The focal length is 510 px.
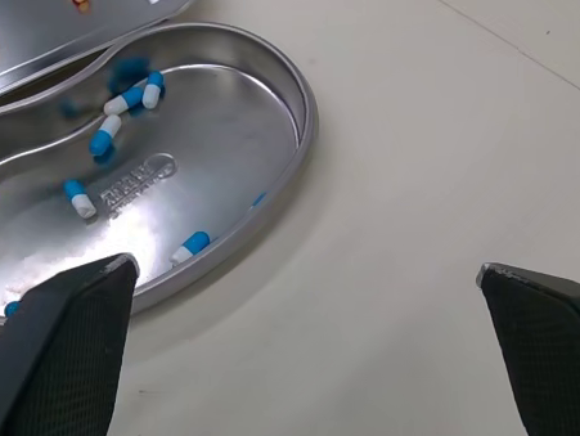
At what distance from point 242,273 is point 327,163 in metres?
0.07

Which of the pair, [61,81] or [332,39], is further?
[332,39]

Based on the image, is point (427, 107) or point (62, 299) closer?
point (62, 299)

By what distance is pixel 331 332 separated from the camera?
184 millimetres

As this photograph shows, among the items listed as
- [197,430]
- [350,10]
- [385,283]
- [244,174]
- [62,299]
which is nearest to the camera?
[62,299]

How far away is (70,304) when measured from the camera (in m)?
0.07

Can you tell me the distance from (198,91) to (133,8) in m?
0.08

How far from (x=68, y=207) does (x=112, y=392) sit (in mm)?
144

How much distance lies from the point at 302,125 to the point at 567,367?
0.549 ft

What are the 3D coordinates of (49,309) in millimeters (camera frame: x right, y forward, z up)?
(-33, 68, -13)

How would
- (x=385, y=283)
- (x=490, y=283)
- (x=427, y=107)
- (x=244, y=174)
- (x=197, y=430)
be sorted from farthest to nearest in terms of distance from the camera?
1. (x=427, y=107)
2. (x=244, y=174)
3. (x=385, y=283)
4. (x=197, y=430)
5. (x=490, y=283)

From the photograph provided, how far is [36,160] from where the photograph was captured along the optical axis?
0.22 m

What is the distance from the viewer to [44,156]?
0.22m

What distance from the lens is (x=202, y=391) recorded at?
0.17 meters

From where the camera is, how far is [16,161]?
0.22 metres

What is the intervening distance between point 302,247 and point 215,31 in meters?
0.12

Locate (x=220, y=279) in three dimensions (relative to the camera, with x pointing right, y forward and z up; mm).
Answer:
(-27, 195, -24)

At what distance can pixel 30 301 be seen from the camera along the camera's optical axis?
7.0 centimetres

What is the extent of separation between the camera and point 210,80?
0.825 feet

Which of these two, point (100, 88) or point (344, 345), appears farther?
point (100, 88)

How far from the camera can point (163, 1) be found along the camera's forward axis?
0.823ft

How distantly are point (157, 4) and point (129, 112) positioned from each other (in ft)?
0.19

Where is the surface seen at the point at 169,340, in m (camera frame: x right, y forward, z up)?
(-0.044, 0.180, -0.044)
